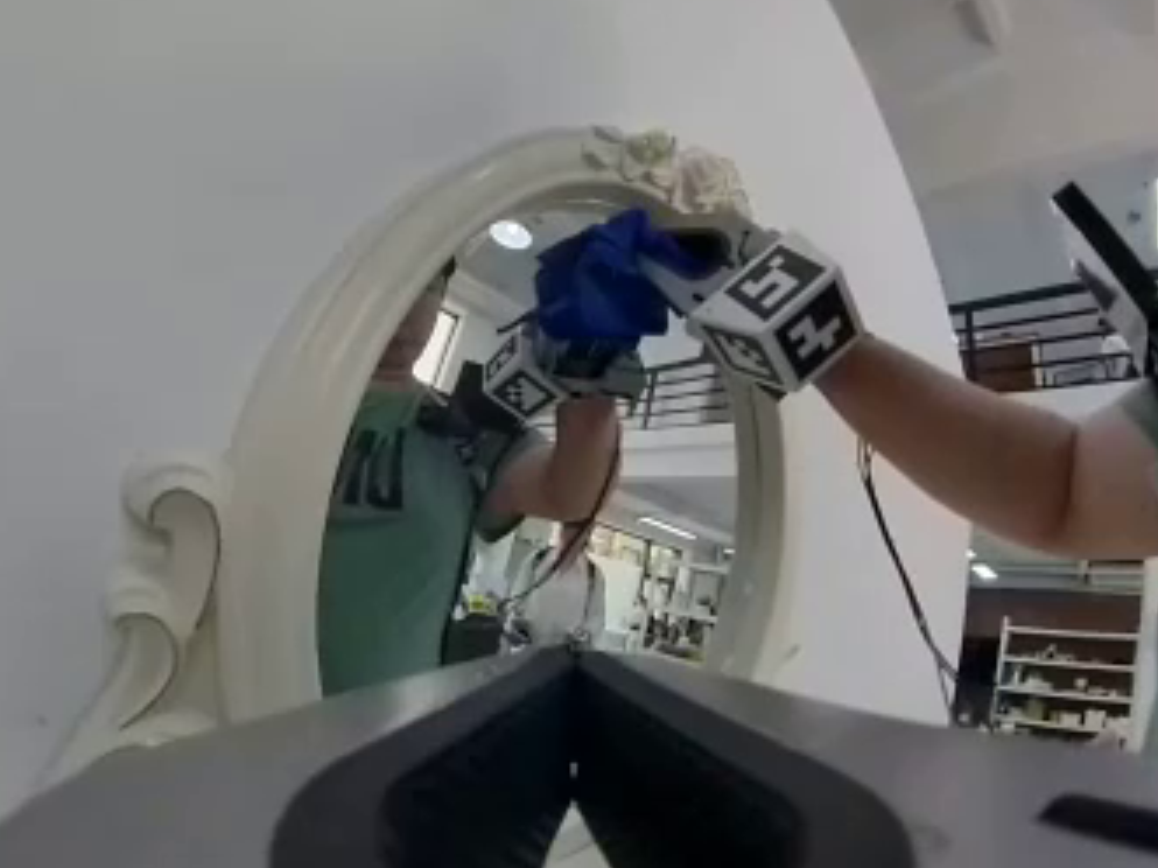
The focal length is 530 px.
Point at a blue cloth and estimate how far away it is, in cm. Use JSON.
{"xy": [592, 295], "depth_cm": 41.2}
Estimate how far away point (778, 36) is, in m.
0.819
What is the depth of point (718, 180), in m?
0.483
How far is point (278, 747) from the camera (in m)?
0.064
